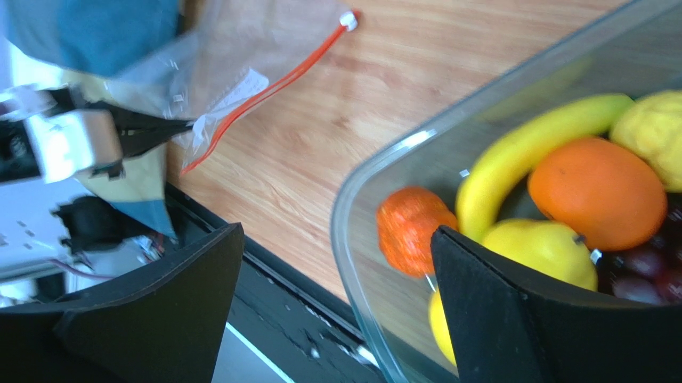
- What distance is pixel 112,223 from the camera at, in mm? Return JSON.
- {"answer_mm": 548}
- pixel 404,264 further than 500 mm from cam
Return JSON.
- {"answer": false}
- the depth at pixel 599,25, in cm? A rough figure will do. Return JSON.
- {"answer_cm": 19}
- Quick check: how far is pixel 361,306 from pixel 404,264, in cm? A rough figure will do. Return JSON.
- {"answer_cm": 6}
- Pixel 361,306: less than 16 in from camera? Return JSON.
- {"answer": true}
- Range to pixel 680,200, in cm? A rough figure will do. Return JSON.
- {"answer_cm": 21}
